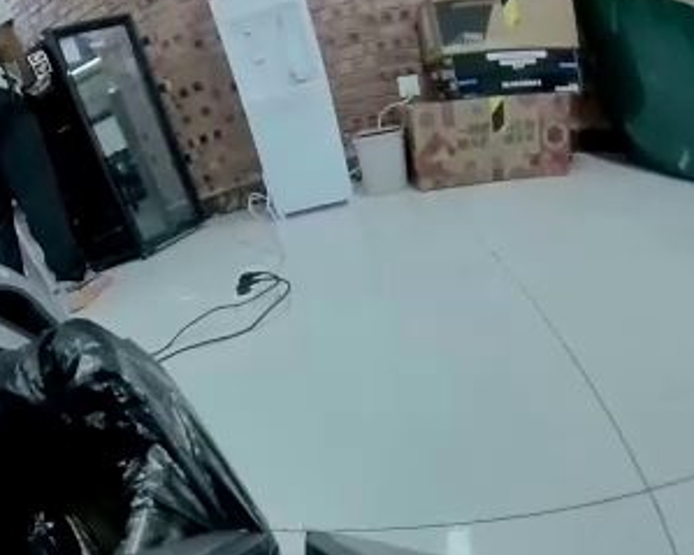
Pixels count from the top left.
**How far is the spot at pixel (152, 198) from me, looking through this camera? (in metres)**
That's 1.510 m.

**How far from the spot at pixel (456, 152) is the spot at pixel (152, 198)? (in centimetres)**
131.2 cm or so.

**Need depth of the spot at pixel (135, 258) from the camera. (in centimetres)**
That's 149.9 cm.

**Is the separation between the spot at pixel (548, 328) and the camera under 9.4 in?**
No

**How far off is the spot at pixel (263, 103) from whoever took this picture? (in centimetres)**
Around 122.2 cm.

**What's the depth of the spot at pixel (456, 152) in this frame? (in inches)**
Roughly 52.0 in from the viewpoint.

